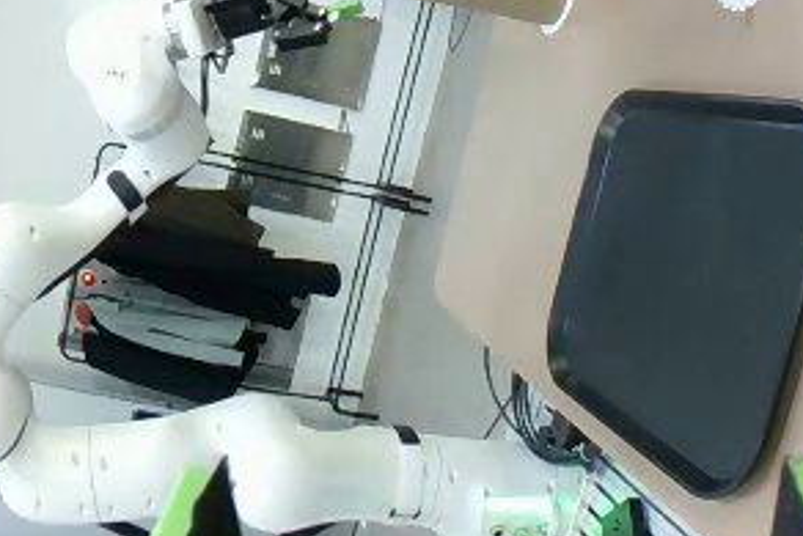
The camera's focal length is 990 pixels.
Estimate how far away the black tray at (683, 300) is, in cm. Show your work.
Real size ≈ 26.5 cm
Edges: (645, 452), (734, 98)
Size in the image = sqrt((734 - 645)^2 + (452 - 98)^2) = 365 px
Distance from the camera = focal length * real size / size in the image = 990 * 26.5 / 365 = 71.9 cm
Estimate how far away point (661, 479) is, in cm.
66.8
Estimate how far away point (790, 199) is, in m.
0.605
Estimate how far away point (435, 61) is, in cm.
469.5
